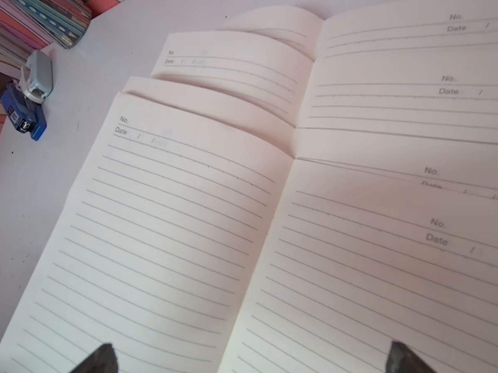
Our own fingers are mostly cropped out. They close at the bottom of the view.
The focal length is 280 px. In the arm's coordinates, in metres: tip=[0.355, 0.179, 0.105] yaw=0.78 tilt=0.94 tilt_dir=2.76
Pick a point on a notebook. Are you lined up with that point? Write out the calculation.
Notebook: at (256, 243)
Spot straight below the gripper: (325, 341)
Gap right in the picture: about -0.045 m
Gap up in the picture: about 0.060 m
Picture right, in the arm's axes = (cos(yaw), sin(yaw)) = (cos(0.78), sin(0.78)) = (0.711, 0.703)
Picture up, in the arm's axes = (-sin(yaw), cos(yaw)) = (-0.703, 0.711)
Move = gap right * picture right + gap up * picture up = -0.045 * (0.711, 0.703) + 0.060 * (-0.703, 0.711) = (-0.074, 0.011) m
Goal = tip + move = (0.355, 0.179) + (-0.074, 0.011) = (0.281, 0.190) m
Length of the move = sqrt((-0.074)^2 + 0.011^2) = 0.075 m
Lined up (within 0.02 m)? 0.075 >= 0.02, so no
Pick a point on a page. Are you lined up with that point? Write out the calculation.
Page: at (436, 269)
Spot straight below the gripper: (325, 341)
Gap right in the picture: about 0.064 m
Gap up in the picture: about 0.036 m
Picture right, in the arm's axes = (cos(yaw), sin(yaw)) = (cos(0.78), sin(0.78)) = (0.711, 0.703)
Picture up, in the arm's axes = (-sin(yaw), cos(yaw)) = (-0.703, 0.711)
Move = gap right * picture right + gap up * picture up = 0.064 * (0.711, 0.703) + 0.036 * (-0.703, 0.711) = (0.020, 0.071) m
Goal = tip + move = (0.355, 0.179) + (0.020, 0.071) = (0.375, 0.250) m
Length of the move = sqrt(0.020^2 + 0.071^2) = 0.074 m
Lined up (within 0.02 m)? 0.074 >= 0.02, so no
